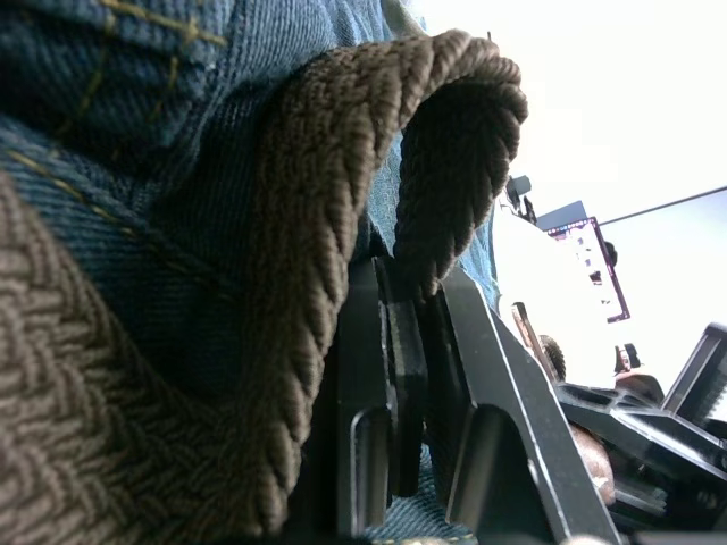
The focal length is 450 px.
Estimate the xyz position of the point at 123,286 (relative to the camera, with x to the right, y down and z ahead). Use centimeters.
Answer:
(-3.5, 0.2, 6.6)

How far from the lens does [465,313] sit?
6.9cm

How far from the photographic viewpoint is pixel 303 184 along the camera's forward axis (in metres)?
0.06

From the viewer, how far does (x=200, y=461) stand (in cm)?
6.9

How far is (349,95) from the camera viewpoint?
2.39 inches

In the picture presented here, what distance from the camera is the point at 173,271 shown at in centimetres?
7.1

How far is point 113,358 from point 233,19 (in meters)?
0.05

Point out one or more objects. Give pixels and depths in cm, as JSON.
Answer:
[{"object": "braided belt", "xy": [342, 227], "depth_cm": 5.7}]

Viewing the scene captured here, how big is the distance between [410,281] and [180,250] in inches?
1.48

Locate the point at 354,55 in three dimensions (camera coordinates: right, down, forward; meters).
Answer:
(-0.001, -0.032, 0.067)

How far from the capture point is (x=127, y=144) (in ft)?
0.20

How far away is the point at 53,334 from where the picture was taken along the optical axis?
5.6cm

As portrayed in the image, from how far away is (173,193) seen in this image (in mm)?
69

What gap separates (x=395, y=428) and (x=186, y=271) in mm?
41
